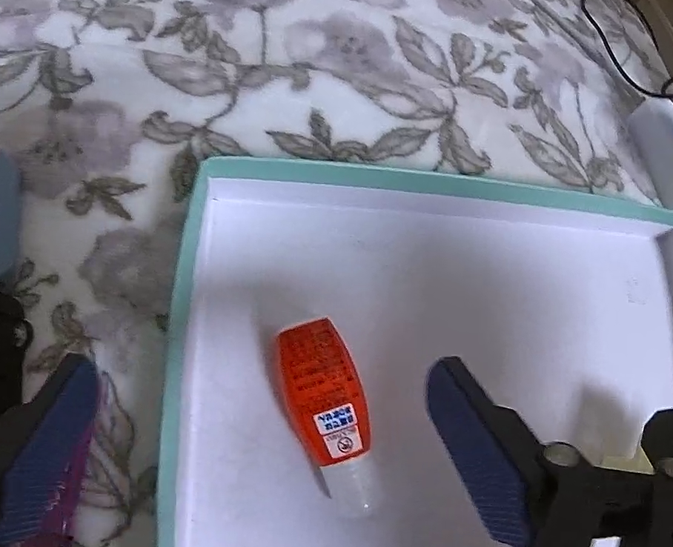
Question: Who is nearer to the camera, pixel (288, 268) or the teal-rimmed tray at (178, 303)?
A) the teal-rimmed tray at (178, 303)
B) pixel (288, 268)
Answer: A

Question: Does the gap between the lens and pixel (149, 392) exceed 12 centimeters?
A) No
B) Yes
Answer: B

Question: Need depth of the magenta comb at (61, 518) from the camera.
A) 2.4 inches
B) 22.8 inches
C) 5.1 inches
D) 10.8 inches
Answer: C

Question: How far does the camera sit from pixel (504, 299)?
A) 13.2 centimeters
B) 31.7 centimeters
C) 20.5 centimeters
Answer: C

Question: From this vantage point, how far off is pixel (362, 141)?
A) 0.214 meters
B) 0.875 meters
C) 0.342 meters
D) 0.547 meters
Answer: A

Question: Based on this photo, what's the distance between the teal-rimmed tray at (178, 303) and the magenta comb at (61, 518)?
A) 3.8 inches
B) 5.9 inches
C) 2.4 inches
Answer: A

